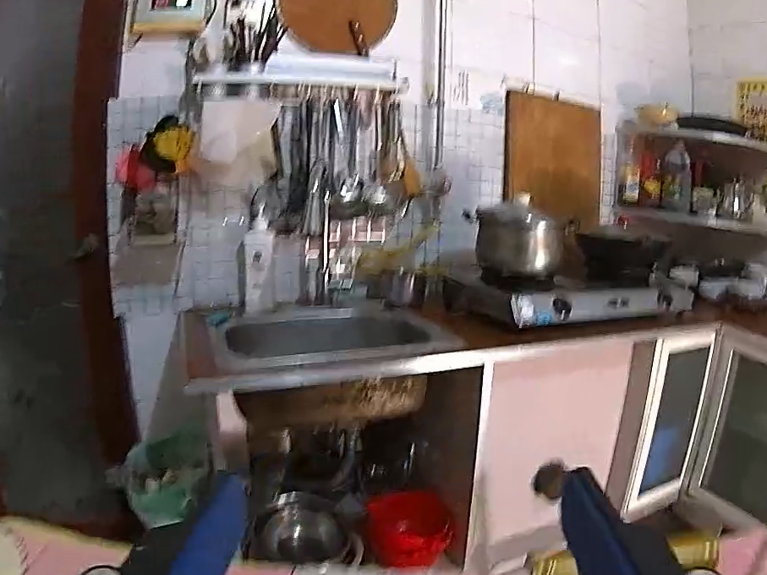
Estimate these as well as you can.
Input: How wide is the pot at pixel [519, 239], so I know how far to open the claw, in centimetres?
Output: Looks like 24.0 cm.
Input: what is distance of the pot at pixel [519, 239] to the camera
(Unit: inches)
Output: Approximately 50.3 in.
